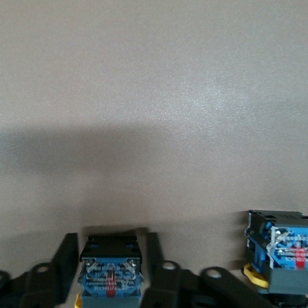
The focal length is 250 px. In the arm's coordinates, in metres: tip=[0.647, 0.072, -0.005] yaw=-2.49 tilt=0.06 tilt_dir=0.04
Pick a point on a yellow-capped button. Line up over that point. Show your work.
Yellow-capped button: pixel (289, 253)
Going straight down, the gripper lands at: (111, 245)
Gap right in the picture ≈ 0.098 m
Gap up in the picture ≈ 0.008 m (as if seen from straight overhead; perspective puts the point's pixel below the landing spot)
Picture right, in the arm's axes = (cos(yaw), sin(yaw)) = (cos(-2.49), sin(-2.49)) = (-0.795, -0.606)
Picture up, in the arm's axes = (-sin(yaw), cos(yaw)) = (0.606, -0.795)
Move = gap right · picture right + gap up · picture up = 0.098 · (-0.795, -0.606) + 0.008 · (0.606, -0.795) = (-0.073, -0.066) m
New position = tip + move = (0.647, 0.072) + (-0.073, -0.066) = (0.574, 0.006) m
Length of the move = √((-0.073)² + (-0.066)²) = 0.098 m
Lined up to begin with (within 0.02 m)? 0.098 ≥ 0.02, so no
